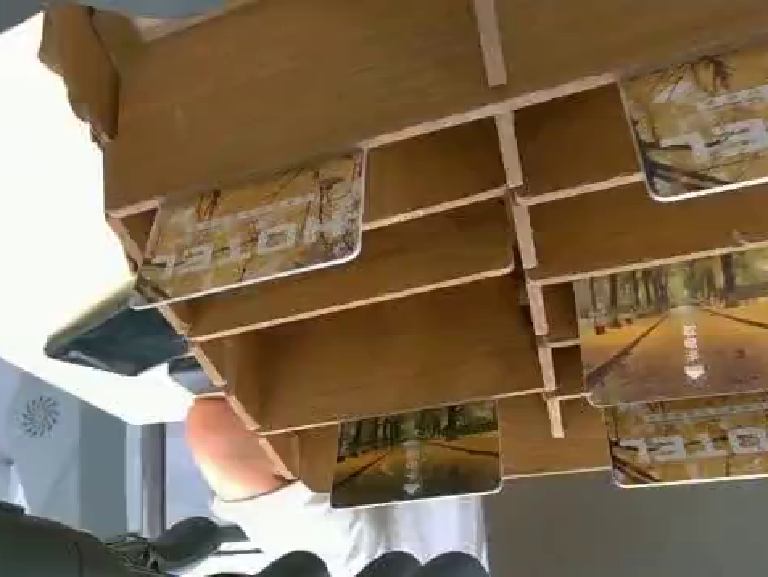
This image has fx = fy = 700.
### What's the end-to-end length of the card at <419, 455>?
Roughly 52 mm.

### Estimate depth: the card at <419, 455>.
Maybe 221 mm.

